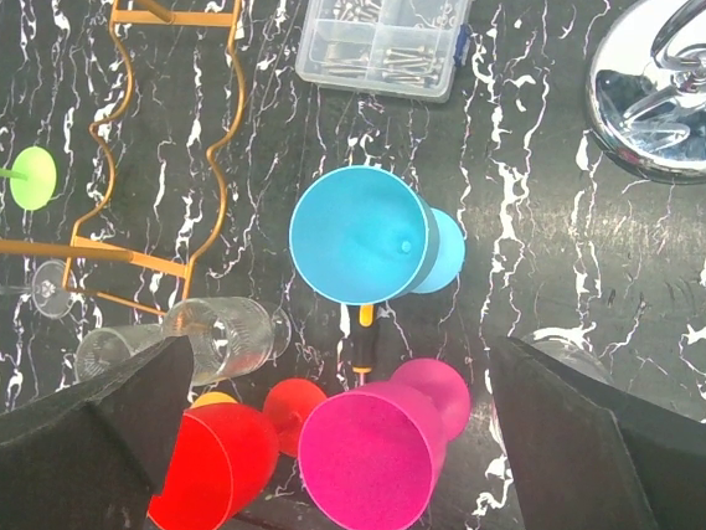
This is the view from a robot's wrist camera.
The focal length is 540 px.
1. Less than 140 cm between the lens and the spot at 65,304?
Yes.
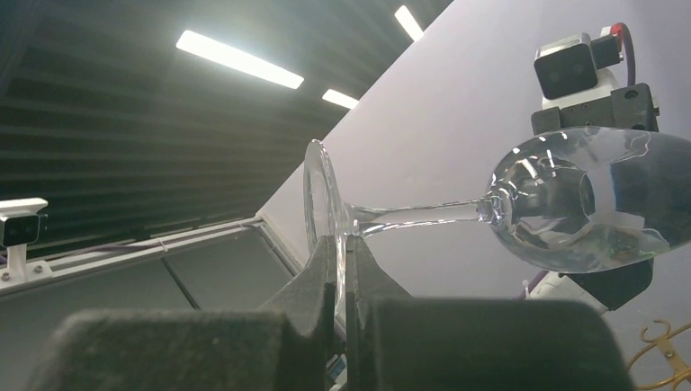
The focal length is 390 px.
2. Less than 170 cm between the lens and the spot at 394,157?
Yes.
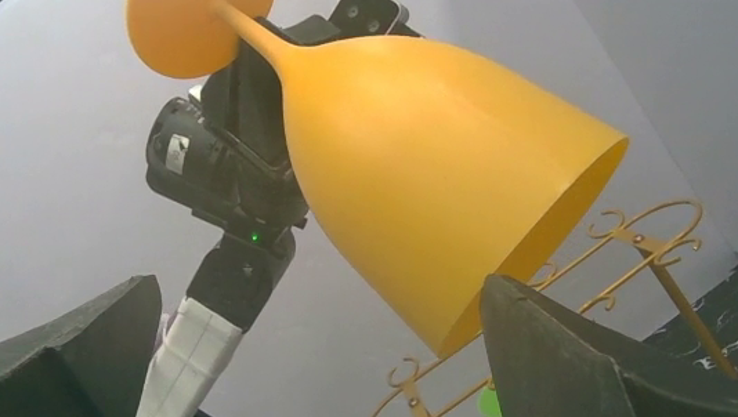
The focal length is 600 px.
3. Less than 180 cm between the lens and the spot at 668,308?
Yes.
